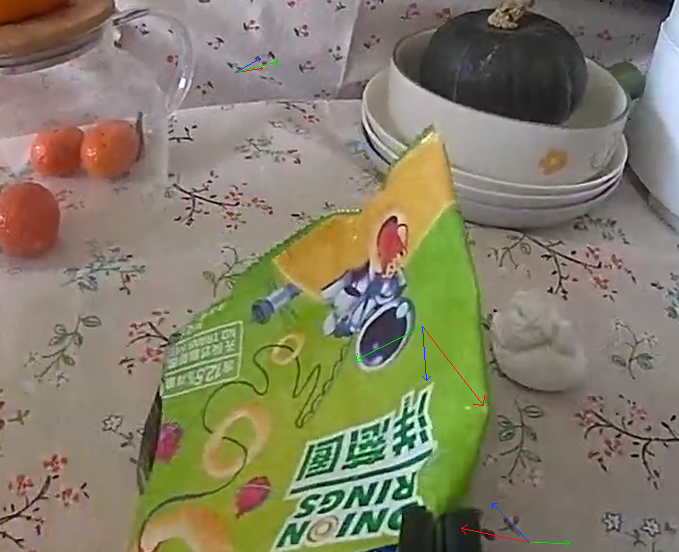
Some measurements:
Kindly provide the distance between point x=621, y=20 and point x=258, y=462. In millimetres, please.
523
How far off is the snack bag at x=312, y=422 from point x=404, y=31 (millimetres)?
397
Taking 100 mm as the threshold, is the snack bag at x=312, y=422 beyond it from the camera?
yes
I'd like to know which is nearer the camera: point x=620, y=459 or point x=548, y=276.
point x=620, y=459
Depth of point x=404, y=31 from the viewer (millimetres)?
477
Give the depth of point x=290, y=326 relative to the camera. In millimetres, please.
193
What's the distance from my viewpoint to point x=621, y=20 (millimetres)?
504
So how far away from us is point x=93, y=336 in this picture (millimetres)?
289
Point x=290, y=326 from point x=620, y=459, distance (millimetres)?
165
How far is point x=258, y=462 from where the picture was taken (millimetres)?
164
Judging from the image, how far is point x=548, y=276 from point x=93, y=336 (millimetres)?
244
